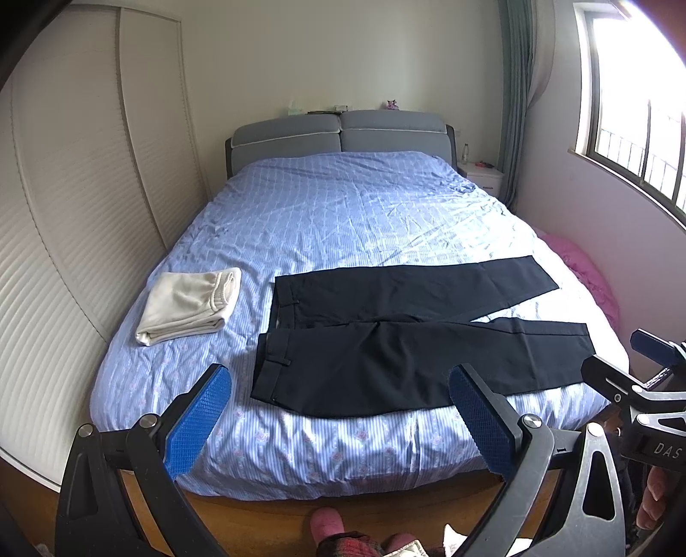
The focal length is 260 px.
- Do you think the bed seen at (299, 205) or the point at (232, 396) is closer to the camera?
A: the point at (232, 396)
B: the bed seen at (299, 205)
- A: the point at (232, 396)
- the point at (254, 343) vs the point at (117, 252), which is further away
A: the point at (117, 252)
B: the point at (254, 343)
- A: the point at (117, 252)
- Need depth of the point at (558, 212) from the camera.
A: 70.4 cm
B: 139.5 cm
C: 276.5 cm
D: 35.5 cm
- B: 139.5 cm
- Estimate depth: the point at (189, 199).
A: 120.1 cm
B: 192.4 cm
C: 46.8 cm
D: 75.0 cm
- B: 192.4 cm
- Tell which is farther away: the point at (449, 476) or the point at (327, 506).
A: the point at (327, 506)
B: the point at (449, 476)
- A: the point at (327, 506)
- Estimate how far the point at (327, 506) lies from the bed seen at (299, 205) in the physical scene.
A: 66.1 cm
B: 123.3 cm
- B: 123.3 cm
